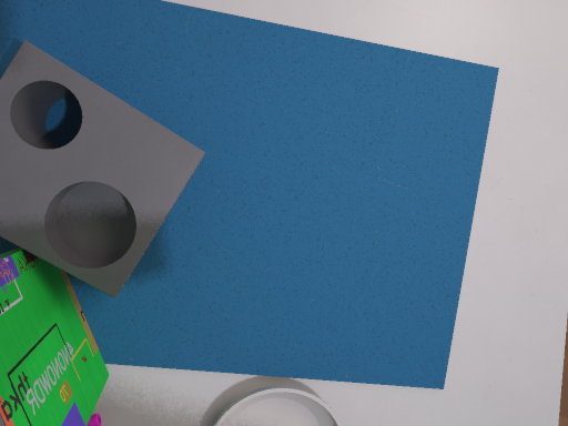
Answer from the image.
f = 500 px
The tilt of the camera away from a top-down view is 11 degrees.
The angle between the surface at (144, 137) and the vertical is 90 degrees.
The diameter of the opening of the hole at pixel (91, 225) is 48 millimeters.
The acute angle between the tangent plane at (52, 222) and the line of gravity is 2 degrees.
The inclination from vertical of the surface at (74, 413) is 0 degrees.
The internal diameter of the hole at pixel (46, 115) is 36 millimeters.
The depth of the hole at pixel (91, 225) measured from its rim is 23 millimeters.
